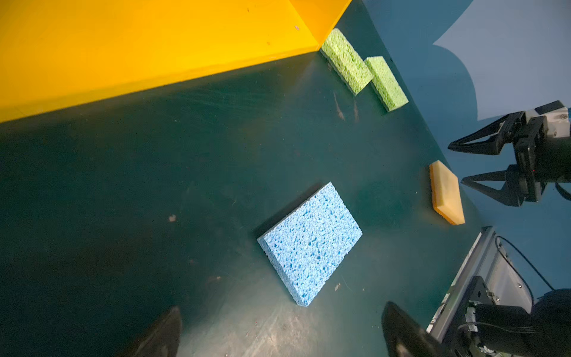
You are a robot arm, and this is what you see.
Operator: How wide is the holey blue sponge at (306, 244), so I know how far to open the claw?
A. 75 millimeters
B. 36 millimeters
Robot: A. 75 millimeters
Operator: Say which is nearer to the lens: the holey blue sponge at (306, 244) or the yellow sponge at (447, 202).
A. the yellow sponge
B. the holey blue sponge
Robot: B. the holey blue sponge
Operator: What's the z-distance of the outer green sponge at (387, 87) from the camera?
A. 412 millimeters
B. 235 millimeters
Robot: A. 412 millimeters
